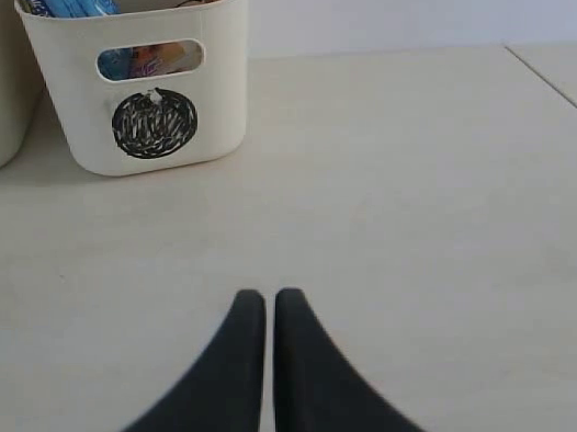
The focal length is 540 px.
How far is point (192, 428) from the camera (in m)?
0.07
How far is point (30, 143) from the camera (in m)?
0.52
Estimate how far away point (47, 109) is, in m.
0.57
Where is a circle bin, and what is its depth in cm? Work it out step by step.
Pixel: (121, 133)
Edge pixels: (37, 58), (246, 58)
Size in the image = 246 − 37 = 209 px
True size ≈ 15.7 cm
Depth = focal length × true size / size in the image = 540 × 15.7 / 209 = 40.6 cm
